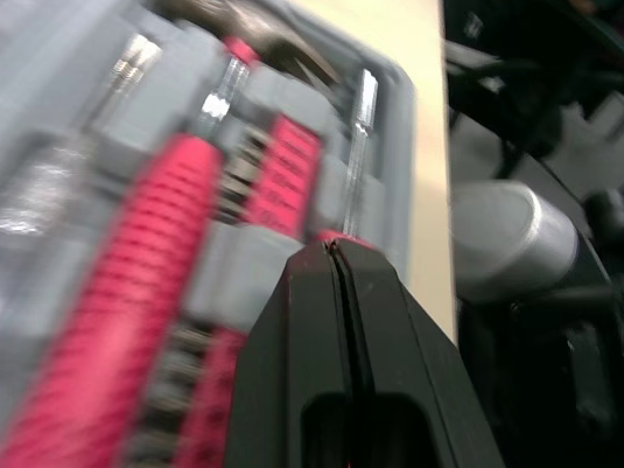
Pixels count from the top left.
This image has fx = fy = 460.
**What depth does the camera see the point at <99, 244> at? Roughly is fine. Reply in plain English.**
The point at <99, 244> lies at roughly 4 inches from the camera.

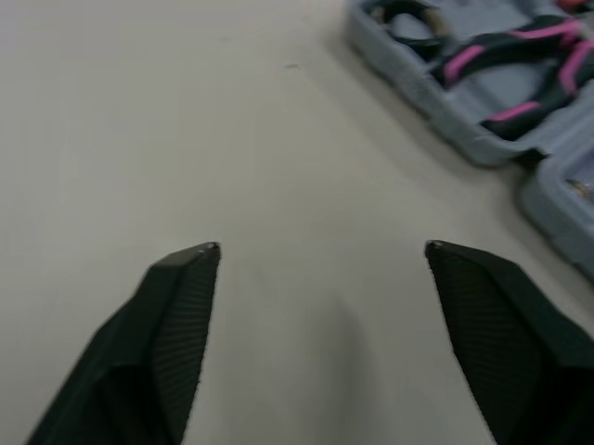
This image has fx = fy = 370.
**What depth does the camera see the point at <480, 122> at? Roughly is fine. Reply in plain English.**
The point at <480, 122> lies at roughly 7 inches from the camera.

